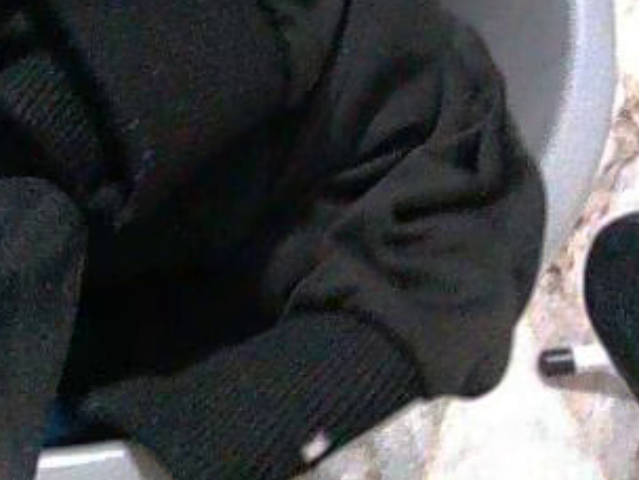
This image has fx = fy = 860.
How far away does the black sweater near (183, 43) sit from the point where this was shot, in metres? Just the number. 0.178
What depth would a depth sensor at the camera report for the spot at pixel (167, 392), in metres? Just the number. 0.165
From where this photo was taken, how far away is the spot at pixel (322, 396), in metres? Just the number. 0.160
Depth reading at the spot at pixel (528, 234), in metres? Just the number. 0.202
